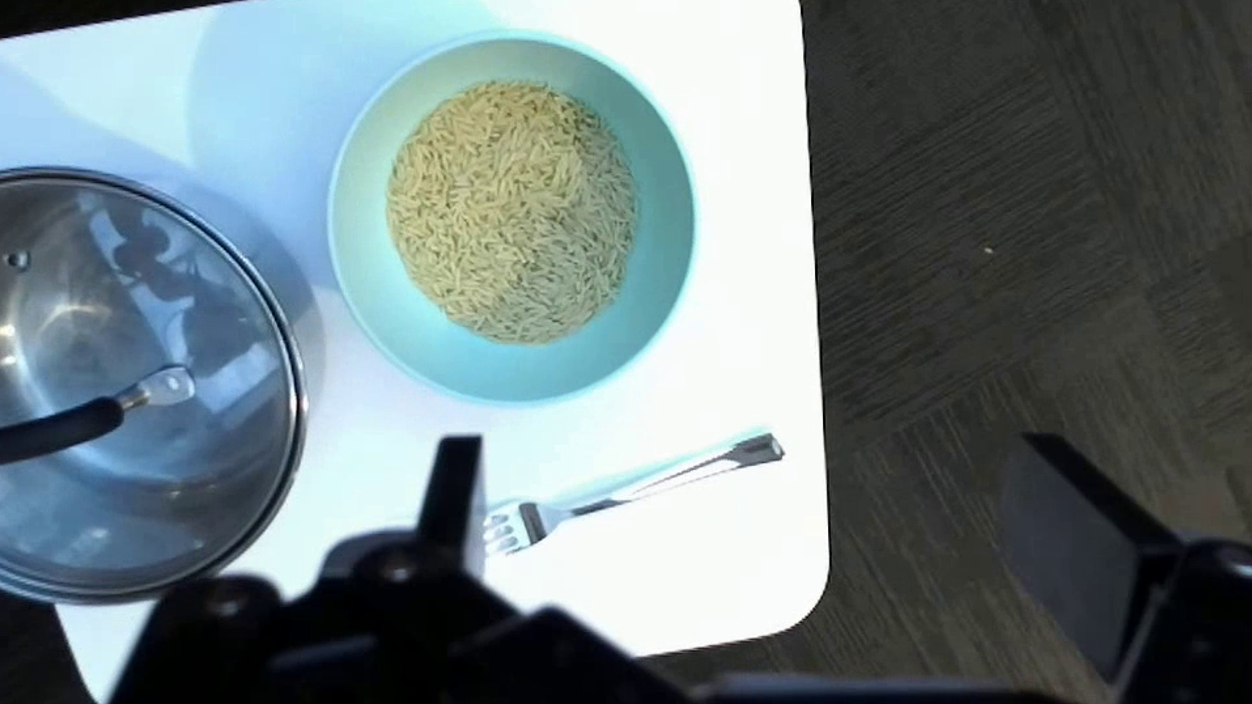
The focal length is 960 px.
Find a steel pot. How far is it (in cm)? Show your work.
Position in the image: (73, 517)
Edge pixels: (61, 172), (77, 605)
Span in pixels = sqrt((77 - 61)^2 + (605 - 172)^2) = 433 px
True span: about 16.6 cm
Distance = focal length * true span / span in pixels = 960 * 16.6 / 433 = 36.8 cm
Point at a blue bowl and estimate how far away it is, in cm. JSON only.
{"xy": [517, 373], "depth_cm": 41.8}
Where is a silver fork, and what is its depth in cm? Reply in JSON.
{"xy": [663, 484], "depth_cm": 48.9}
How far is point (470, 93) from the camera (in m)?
0.413
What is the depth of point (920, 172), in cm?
115.2
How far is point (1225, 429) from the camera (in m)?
1.246
